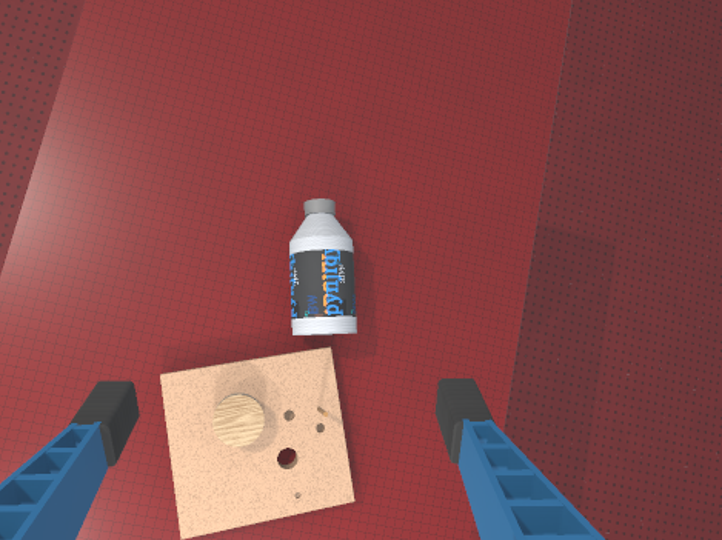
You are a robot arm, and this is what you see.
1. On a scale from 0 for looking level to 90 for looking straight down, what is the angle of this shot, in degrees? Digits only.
74
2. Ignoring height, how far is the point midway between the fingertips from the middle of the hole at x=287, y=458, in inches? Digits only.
3.8
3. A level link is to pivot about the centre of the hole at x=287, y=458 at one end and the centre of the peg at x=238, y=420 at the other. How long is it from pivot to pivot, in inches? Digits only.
2.4
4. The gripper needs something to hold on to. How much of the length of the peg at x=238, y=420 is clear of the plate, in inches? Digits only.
0.8
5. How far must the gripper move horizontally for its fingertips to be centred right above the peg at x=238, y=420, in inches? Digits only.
2.1
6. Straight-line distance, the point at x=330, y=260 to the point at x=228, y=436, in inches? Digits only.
7.1
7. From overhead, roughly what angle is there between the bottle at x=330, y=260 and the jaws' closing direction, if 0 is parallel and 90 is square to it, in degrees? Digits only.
88
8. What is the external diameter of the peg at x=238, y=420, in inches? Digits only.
1.8
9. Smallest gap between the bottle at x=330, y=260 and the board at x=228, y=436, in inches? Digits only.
0.5
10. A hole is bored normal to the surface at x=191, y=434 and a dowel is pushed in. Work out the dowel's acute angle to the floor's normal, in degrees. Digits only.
0
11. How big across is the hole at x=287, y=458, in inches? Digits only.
0.8
